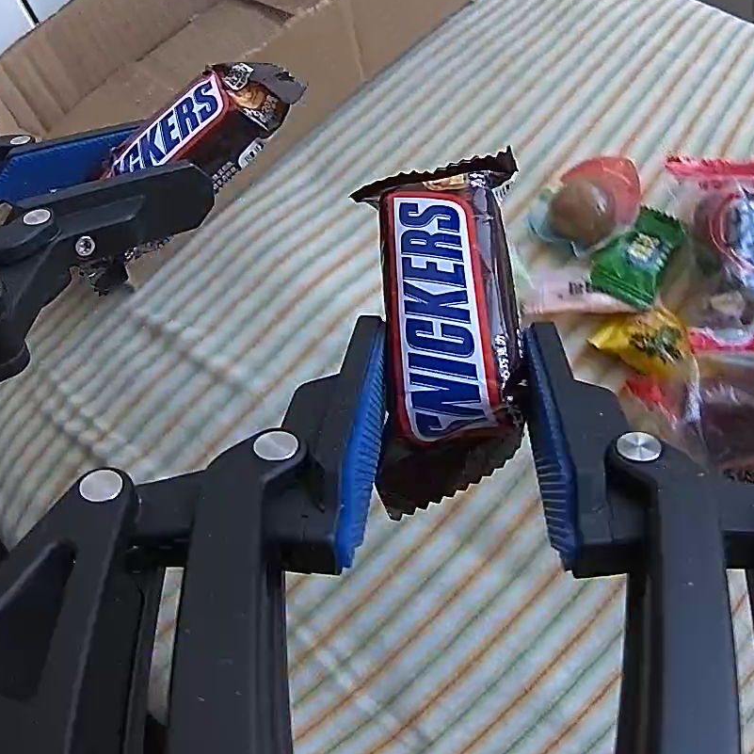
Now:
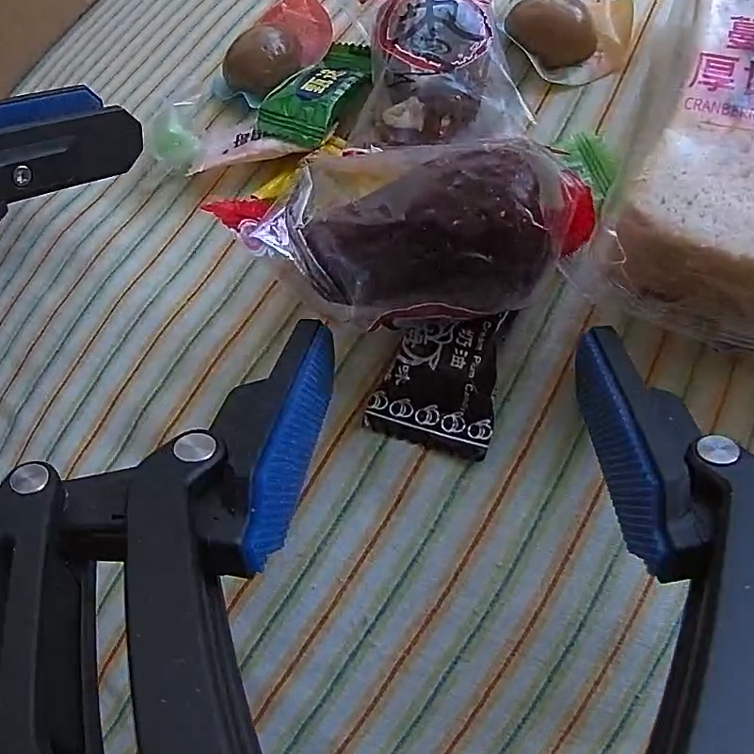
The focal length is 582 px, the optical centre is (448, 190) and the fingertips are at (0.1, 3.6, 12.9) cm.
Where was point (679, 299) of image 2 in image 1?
out of view
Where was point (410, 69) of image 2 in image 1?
[740, 270]
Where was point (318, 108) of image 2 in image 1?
[644, 274]
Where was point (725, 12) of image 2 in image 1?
out of view
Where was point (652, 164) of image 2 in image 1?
out of view
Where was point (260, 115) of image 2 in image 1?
[594, 269]
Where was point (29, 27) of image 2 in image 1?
[310, 97]
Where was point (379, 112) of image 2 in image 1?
[704, 294]
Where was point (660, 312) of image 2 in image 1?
out of view
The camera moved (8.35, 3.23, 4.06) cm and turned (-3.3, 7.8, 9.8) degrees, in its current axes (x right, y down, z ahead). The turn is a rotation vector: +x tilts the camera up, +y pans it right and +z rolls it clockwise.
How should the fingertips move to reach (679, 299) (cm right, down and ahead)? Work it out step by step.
Same point in image 1: out of view, so can't triangulate
Depth by eye ~ 11.1 cm
Right of the camera ~ 4.7 cm
Down from the camera ~ 2.2 cm
Offset = (right, down, depth) - fingertips = (4.7, 2.2, 11.1) - (0.1, 3.6, 12.9) = (4.6, -1.4, -1.8) cm
Between the fingers? no
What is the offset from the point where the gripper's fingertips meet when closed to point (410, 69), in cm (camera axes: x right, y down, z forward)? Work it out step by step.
Same point in image 1: (740, 270)
Lens distortion: too large to triangulate
Depth by eye ~ 14.7 cm
Right of the camera = (x - centre x) * depth / focal length = (410 - 448) * 14.7 / 582 = -1.0 cm
Down from the camera = (y - centre y) * depth / focal length = (69 - 190) * 14.7 / 582 = -3.1 cm
Offset = (right, down, depth) - fingertips = (-1.0, -3.1, 14.7) - (0.1, 3.6, 12.9) = (-1.1, -6.7, 1.8) cm
Between the fingers? no
